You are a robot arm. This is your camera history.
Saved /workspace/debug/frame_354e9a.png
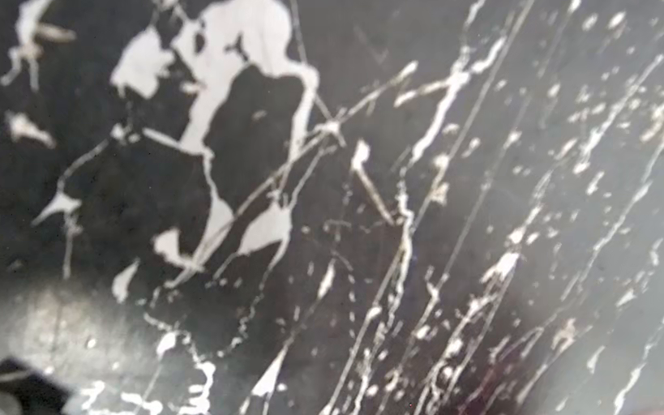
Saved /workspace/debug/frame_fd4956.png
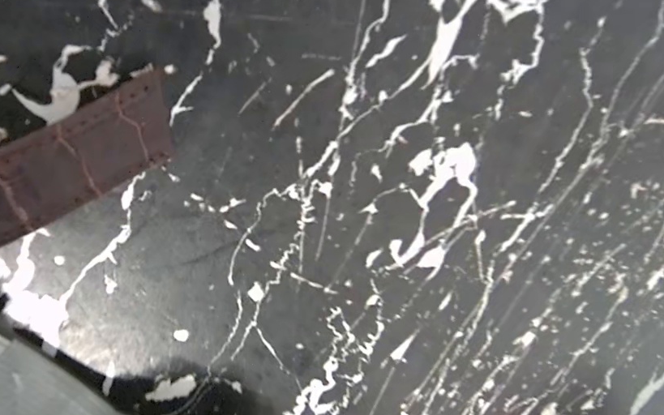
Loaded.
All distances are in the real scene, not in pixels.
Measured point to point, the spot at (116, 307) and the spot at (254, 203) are 4 cm apart.
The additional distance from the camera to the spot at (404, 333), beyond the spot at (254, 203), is 5 cm.
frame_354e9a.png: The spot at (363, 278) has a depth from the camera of 11 cm.
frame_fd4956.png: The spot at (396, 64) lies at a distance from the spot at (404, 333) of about 9 cm.
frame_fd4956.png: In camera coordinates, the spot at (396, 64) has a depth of 15 cm.
